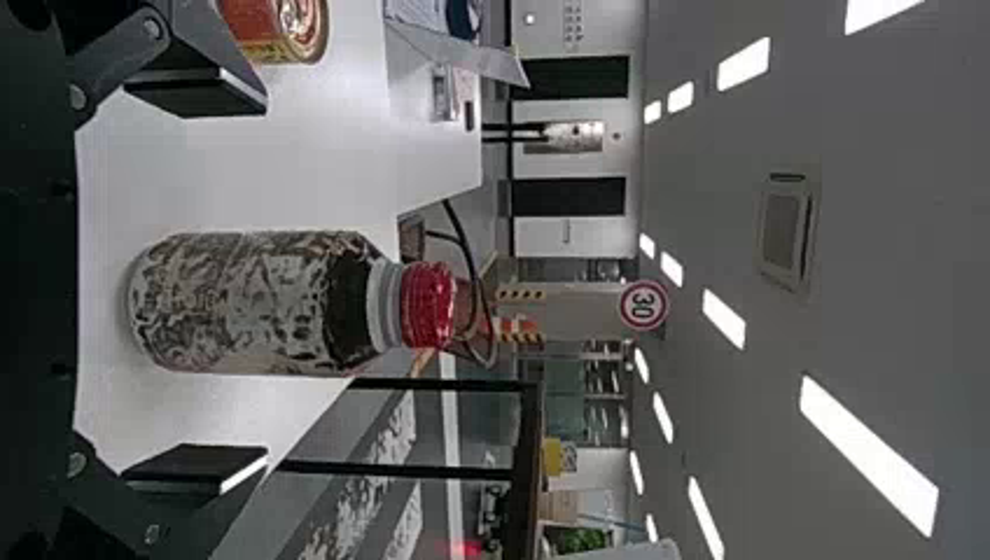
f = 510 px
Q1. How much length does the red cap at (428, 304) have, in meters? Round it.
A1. Approx. 0.04 m.

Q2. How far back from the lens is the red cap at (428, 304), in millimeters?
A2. Approx. 216 mm.

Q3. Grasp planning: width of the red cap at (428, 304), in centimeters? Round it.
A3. Approx. 2 cm.

